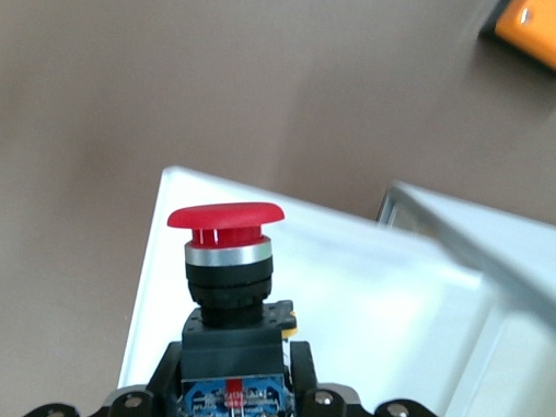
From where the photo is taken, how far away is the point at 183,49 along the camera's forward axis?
36.4 cm

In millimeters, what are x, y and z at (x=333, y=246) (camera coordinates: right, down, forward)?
(37, 26, 287)

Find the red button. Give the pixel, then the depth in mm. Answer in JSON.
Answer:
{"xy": [226, 218], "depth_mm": 134}

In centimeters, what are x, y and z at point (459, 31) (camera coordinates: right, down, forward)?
(14.7, -14.4, 34.6)

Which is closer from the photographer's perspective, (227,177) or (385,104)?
(385,104)

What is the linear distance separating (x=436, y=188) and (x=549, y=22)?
148 mm

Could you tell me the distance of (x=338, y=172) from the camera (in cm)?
38.2

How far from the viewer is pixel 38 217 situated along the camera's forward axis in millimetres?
410

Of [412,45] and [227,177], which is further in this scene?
[227,177]

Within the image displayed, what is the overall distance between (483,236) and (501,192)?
0.518 ft

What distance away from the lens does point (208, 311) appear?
0.138 m

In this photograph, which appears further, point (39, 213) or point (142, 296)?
point (39, 213)

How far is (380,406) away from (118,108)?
1.145 feet

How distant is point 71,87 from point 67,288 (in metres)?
0.202

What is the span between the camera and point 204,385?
133mm

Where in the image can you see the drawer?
(372, 304)

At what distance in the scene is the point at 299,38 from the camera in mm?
356

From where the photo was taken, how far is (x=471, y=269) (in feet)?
0.712

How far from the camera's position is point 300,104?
37.0 cm
